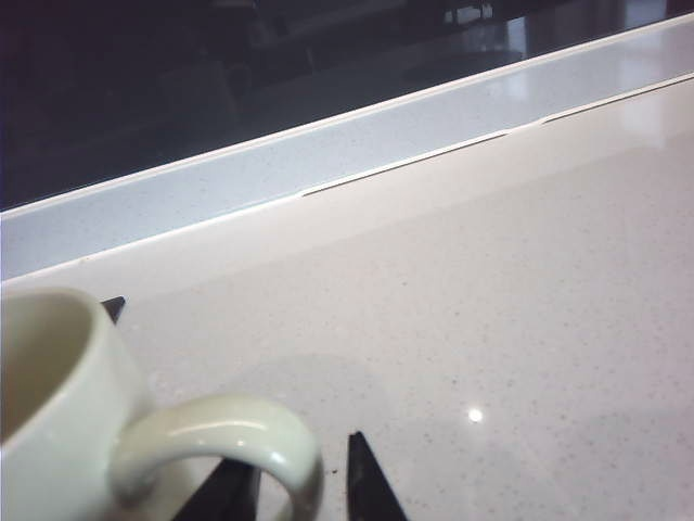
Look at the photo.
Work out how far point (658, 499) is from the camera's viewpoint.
5.4 inches
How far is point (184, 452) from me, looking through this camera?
3.1 inches
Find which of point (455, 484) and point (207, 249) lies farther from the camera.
point (207, 249)
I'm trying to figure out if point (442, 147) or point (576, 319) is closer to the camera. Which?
point (576, 319)
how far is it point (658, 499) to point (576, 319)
3.4 inches
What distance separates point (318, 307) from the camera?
10.6 inches
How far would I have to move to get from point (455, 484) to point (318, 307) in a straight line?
5.2 inches
